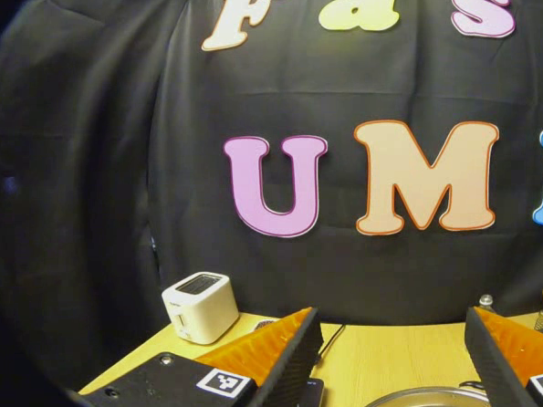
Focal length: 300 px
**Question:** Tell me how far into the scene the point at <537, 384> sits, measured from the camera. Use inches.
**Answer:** 1.7 inches

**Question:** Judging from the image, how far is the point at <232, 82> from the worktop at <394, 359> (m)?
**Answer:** 0.925 meters

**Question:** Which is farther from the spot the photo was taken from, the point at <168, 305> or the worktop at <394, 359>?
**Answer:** the point at <168, 305>

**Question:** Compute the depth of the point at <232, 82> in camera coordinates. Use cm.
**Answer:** 80.2 centimeters

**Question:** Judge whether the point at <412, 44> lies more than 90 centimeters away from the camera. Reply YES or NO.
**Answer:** NO

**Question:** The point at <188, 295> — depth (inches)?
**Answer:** 28.2 inches

